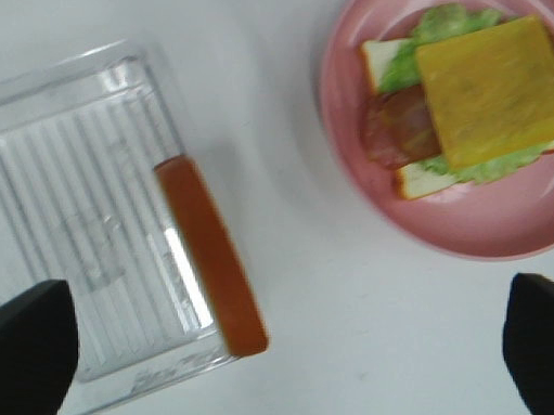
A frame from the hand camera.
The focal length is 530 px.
the spot at 247,321 distance from viewpoint ... 23.4 cm.
the spot at 422,30 depth ... 33.4 cm.
camera depth of the spot at 466,208 ... 36.2 cm.
depth of the spot at 266,364 ... 36.4 cm.
